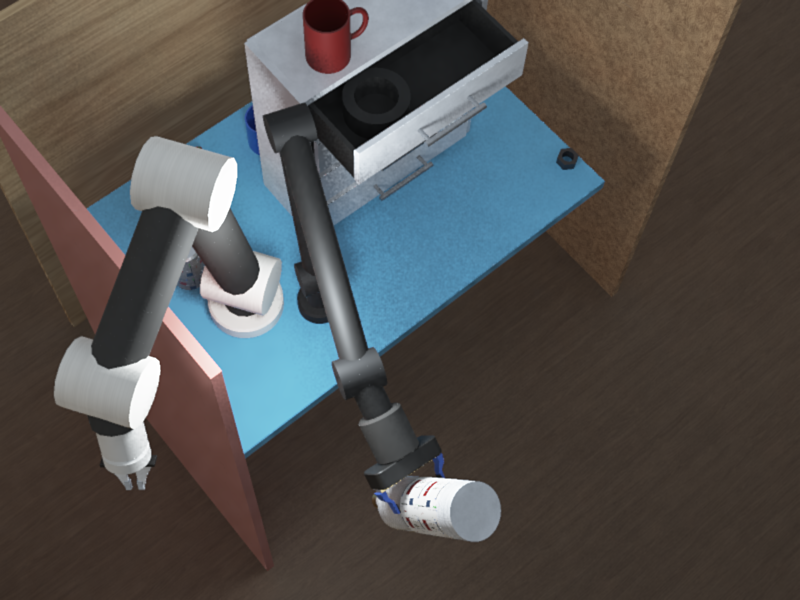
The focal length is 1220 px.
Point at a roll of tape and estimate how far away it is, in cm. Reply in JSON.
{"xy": [369, 86], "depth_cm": 209.5}
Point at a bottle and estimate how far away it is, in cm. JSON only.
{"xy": [442, 508], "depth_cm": 179.3}
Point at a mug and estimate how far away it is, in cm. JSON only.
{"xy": [330, 45], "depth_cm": 193.7}
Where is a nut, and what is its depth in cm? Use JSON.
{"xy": [564, 163], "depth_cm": 244.9}
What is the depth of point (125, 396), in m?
1.728
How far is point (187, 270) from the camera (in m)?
2.247
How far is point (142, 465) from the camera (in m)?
1.858
